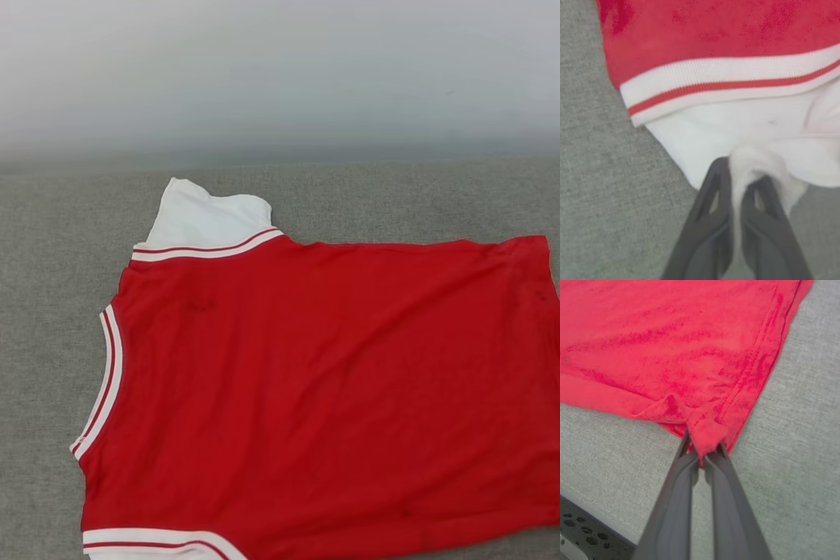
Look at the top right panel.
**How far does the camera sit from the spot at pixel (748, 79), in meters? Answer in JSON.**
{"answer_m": 0.149}

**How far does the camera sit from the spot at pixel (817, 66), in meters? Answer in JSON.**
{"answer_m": 0.148}

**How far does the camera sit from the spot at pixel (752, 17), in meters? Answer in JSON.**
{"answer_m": 0.160}

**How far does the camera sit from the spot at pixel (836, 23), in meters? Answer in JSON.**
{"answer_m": 0.157}

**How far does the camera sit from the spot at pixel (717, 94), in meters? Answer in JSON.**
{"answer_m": 0.148}

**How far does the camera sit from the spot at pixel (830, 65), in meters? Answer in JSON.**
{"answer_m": 0.146}

